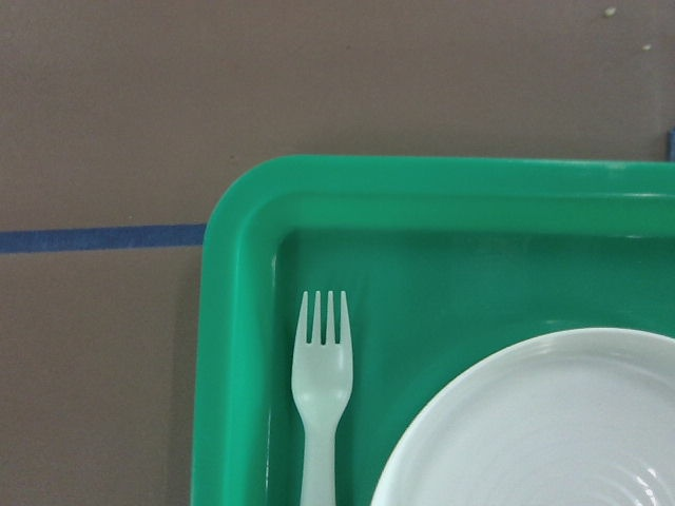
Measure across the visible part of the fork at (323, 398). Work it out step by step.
Physical size ≈ 2.2 cm
Edges: (294, 398), (348, 398)
Apparent size = 348 − 294 = 54 px
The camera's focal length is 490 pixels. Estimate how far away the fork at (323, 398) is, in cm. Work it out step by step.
Distance from the camera = focal length × physical size ÷ apparent size = 490 × 2.2 ÷ 54 = 20.0 cm
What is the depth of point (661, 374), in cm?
19.9
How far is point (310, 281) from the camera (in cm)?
21.1
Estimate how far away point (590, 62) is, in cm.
21.9
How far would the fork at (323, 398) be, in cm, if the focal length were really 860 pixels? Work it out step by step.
Distance from the camera = focal length × physical size ÷ apparent size = 860 × 2.2 ÷ 54 = 35.0 cm
